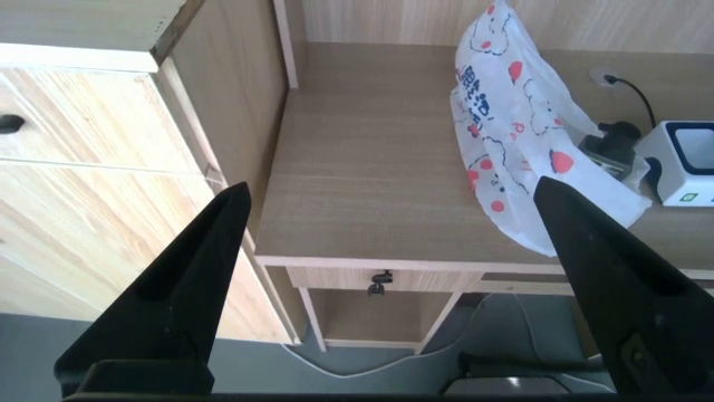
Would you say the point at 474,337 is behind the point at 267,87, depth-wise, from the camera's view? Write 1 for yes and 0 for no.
1
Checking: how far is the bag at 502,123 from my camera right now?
Estimated at 47.6cm.
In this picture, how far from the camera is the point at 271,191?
It's 53.3cm away.
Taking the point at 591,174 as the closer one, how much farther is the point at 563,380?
Around 64.8cm, I think.
